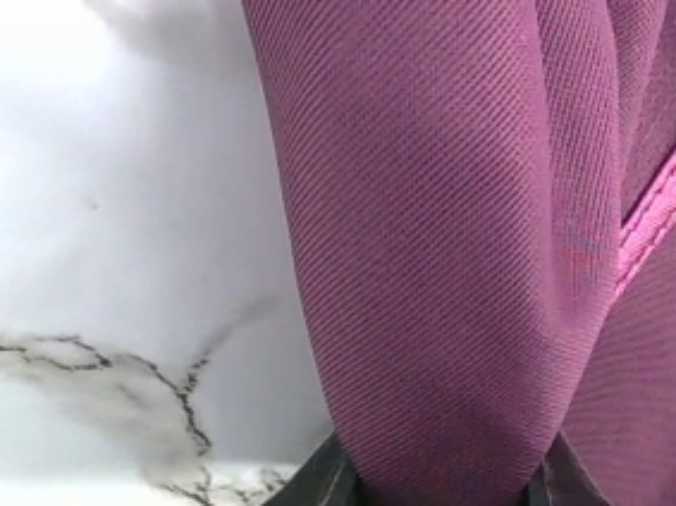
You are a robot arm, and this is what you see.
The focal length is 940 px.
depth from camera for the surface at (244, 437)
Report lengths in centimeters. 14.4 cm
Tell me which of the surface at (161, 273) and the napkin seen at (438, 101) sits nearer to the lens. the napkin seen at (438, 101)
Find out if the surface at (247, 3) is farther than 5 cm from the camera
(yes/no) yes
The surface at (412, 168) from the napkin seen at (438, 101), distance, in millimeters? 8 mm
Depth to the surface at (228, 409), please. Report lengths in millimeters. 140 mm
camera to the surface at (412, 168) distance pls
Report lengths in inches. 4.2 in
